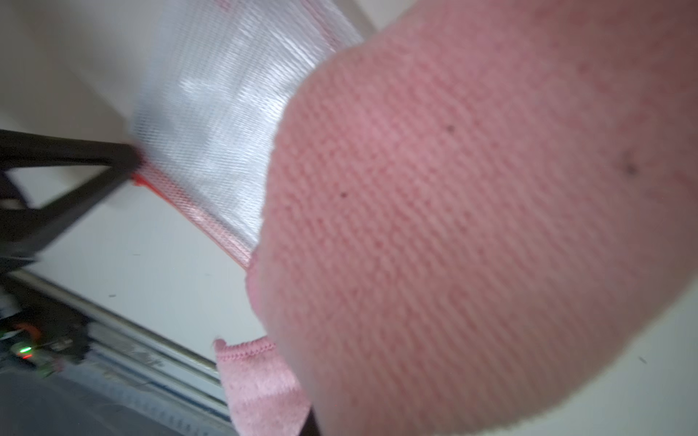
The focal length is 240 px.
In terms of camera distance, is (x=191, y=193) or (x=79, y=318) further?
(x=79, y=318)

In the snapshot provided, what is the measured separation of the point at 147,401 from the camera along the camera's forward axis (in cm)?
29.3

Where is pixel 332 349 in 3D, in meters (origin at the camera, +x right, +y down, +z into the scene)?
(-0.004, 0.033, 0.066)

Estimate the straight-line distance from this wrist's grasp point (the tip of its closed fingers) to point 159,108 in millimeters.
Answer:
178

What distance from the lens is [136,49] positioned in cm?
14.7

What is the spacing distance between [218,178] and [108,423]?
15.46 inches

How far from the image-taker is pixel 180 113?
0.505 feet

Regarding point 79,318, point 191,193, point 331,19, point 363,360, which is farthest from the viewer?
point 79,318

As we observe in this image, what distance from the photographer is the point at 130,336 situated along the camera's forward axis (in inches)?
10.45

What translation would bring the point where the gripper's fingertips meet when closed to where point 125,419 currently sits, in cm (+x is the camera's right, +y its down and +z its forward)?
(-28.8, 19.3, 21.8)

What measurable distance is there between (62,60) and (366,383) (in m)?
0.250

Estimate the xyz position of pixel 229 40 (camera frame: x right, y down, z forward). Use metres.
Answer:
(-0.066, -0.091, 0.136)

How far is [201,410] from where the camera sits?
284mm

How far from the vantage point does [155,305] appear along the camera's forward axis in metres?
0.238

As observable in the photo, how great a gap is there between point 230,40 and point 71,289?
29.6 cm

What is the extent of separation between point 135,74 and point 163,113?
0.083 feet

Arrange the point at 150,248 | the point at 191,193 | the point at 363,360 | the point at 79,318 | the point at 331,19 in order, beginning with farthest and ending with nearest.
1. the point at 79,318
2. the point at 150,248
3. the point at 191,193
4. the point at 331,19
5. the point at 363,360

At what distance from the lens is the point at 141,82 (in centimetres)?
15.3

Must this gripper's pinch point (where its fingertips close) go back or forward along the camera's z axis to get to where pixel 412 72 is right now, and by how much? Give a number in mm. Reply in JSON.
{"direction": "back", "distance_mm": 40}

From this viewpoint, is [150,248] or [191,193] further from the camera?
[150,248]

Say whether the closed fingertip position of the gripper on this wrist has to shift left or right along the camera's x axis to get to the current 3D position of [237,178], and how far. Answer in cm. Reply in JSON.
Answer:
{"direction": "left", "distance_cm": 7.4}

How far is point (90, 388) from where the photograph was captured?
302mm

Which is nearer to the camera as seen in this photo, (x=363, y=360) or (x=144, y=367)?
(x=363, y=360)

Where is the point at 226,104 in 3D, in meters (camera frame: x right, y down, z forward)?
(-0.073, -0.062, 0.146)

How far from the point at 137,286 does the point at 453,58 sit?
0.979 feet

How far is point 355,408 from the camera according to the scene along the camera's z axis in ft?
0.202

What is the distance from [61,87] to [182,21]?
0.104 m
